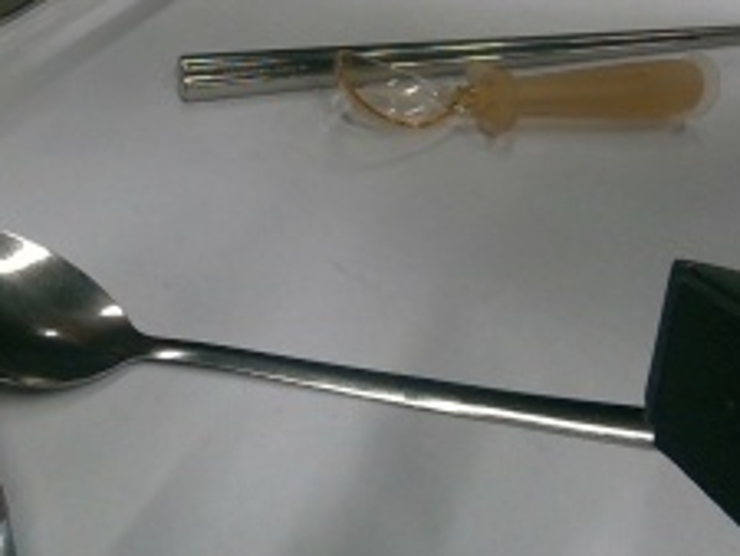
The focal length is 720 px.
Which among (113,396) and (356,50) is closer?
(113,396)

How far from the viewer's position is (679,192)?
0.758 ft

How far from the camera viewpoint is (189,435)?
0.468 ft

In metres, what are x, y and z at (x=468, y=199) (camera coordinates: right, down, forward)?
(0.027, -0.022, 0.206)

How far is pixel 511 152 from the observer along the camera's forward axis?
0.732 feet

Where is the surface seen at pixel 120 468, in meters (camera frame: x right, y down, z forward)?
(-0.049, 0.037, 0.135)

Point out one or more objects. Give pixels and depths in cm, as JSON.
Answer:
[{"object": "translucent spoon", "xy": [541, 93], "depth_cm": 23.3}, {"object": "metal spoon", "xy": [47, 327], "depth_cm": 13.6}]

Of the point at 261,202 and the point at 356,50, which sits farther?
the point at 356,50

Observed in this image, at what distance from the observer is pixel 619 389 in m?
0.179

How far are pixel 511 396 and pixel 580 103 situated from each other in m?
0.112

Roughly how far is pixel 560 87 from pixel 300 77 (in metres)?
0.083

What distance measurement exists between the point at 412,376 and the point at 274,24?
0.446 feet

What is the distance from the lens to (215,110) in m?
0.204

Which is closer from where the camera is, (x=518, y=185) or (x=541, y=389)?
(x=541, y=389)

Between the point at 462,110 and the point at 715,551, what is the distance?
133 mm

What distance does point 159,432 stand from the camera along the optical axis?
0.142 m

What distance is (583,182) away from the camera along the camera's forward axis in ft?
0.730

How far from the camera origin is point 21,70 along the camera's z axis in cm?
19.4
